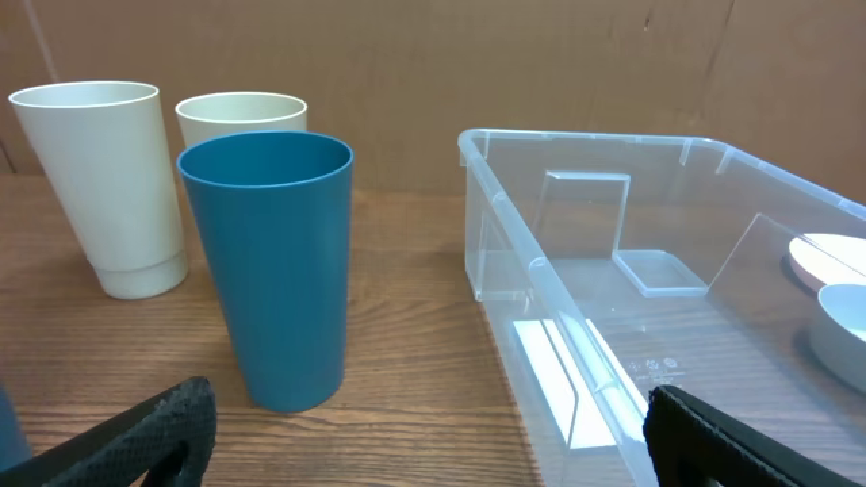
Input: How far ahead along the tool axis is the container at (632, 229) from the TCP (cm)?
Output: Roughly 34.6 cm
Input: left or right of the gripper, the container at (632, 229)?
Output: Right
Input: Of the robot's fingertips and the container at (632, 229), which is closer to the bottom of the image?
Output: The robot's fingertips
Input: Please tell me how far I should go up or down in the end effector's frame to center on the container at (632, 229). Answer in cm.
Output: 11.4 cm down
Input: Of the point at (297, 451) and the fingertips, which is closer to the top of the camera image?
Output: The fingertips
